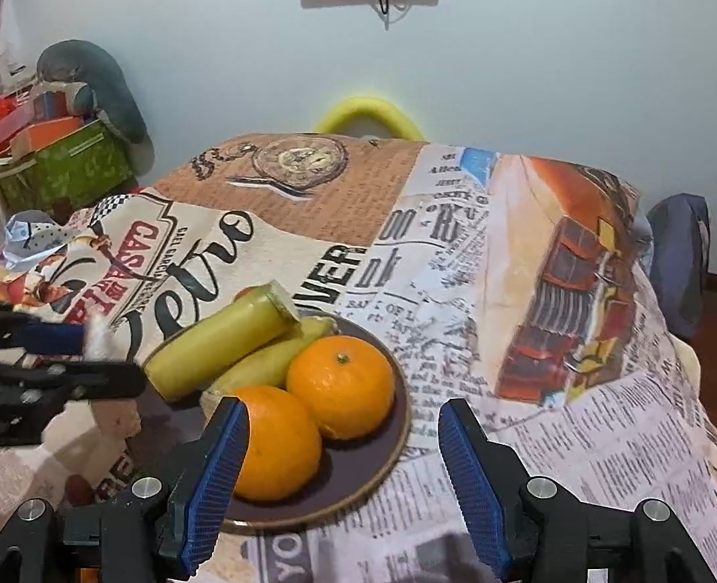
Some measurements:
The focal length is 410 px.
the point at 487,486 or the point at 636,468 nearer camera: The point at 487,486.
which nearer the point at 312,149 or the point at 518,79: The point at 312,149.
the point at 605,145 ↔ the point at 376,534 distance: 1.310 metres.
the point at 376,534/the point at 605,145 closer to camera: The point at 376,534.
